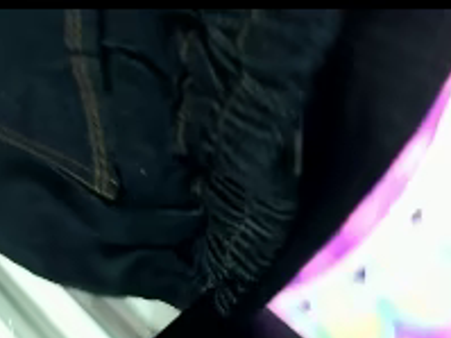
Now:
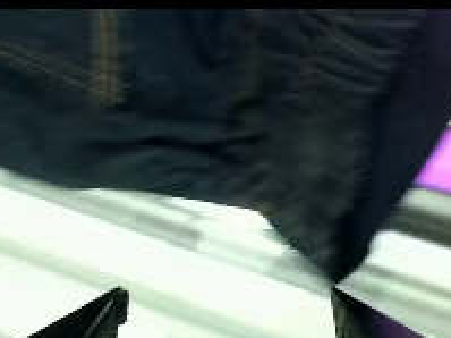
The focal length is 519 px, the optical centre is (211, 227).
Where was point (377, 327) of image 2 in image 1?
on the gripper
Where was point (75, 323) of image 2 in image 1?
on the gripper
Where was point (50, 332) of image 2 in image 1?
on the gripper
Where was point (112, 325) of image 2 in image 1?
on the gripper
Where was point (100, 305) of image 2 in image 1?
on the gripper
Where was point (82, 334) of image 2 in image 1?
on the gripper
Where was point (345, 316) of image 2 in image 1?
on the gripper
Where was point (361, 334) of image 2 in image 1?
on the gripper
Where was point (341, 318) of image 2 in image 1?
on the gripper
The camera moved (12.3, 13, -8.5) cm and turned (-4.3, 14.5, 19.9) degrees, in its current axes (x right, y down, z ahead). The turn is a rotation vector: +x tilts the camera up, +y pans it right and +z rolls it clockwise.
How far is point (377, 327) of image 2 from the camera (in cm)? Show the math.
Match in image 1: it moves with the camera, so can't triangulate
Depth ~ 13.3 cm
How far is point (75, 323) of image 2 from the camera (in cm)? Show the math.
Match in image 1: it moves with the camera, so can't triangulate
Depth ~ 13.5 cm
